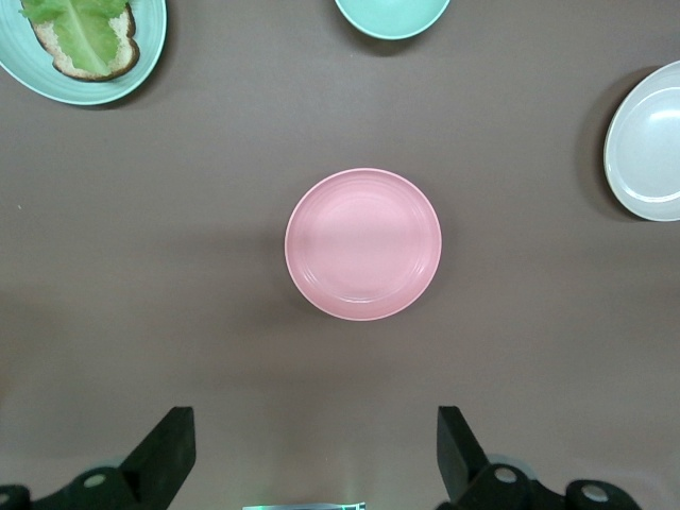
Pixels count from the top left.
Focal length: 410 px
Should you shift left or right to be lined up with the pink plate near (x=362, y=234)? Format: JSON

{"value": "right"}

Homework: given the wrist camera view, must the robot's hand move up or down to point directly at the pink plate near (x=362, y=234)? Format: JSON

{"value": "up"}

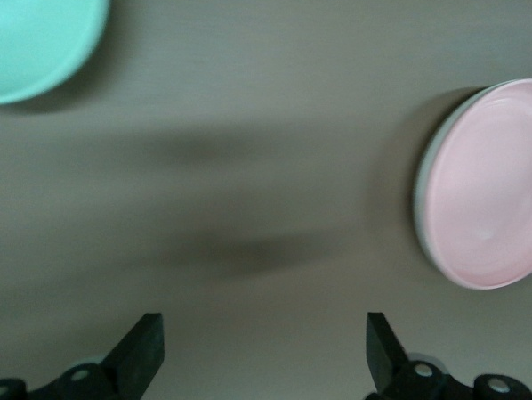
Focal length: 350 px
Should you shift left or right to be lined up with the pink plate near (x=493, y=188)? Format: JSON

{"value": "right"}

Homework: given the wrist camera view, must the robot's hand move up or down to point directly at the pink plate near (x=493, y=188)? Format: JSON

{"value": "up"}

